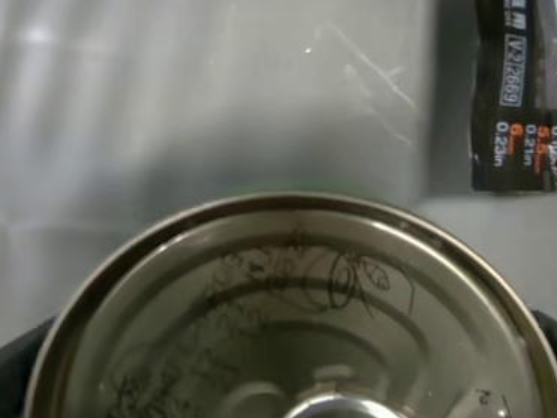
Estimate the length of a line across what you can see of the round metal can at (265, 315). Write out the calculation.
True size ~ 6.6 cm
Edge pixels: (60, 315), (530, 315)
Size in the image = 530 - 60 = 470 px
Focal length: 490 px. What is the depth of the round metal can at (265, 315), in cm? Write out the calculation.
Distance = focal length * true size / size in the image = 490 * 6.6 / 470 = 6.9 cm
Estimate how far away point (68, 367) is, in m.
0.067
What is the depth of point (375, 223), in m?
0.067
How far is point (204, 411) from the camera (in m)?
0.068
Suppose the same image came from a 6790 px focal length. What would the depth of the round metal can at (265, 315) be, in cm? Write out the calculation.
Distance = focal length * true size / size in the image = 6790 * 6.6 / 470 = 95.3 cm
